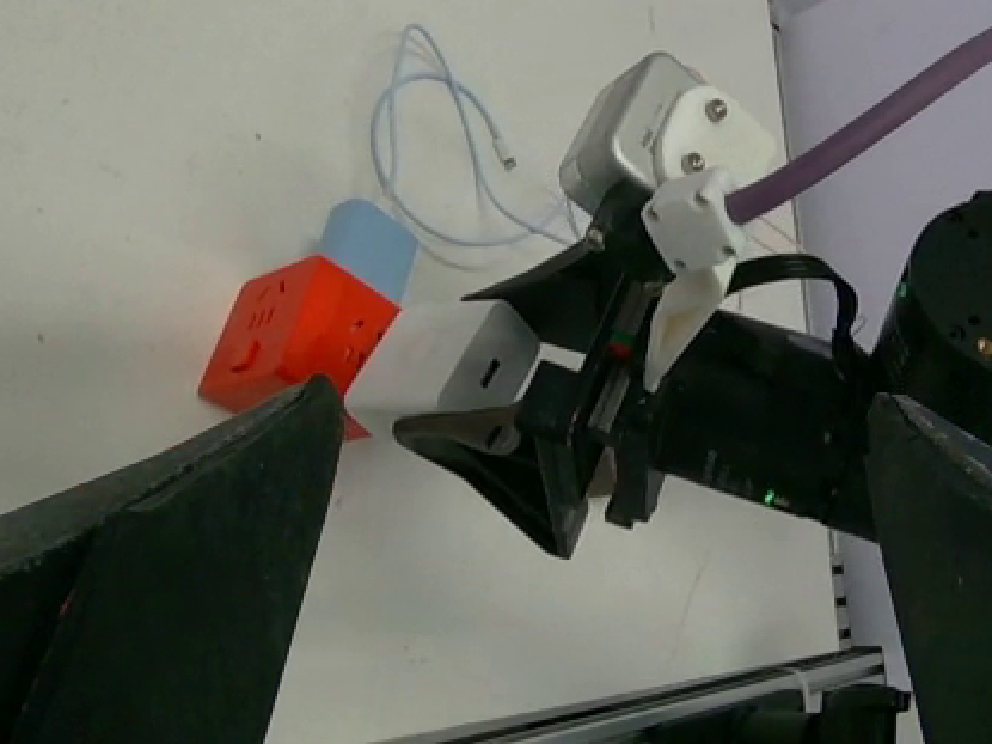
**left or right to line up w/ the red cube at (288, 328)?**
Left

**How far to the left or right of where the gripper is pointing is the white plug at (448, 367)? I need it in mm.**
Left by 65 mm

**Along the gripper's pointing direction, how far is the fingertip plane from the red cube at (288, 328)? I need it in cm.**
14.9 cm

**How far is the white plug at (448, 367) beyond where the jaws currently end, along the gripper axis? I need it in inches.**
4.5 in

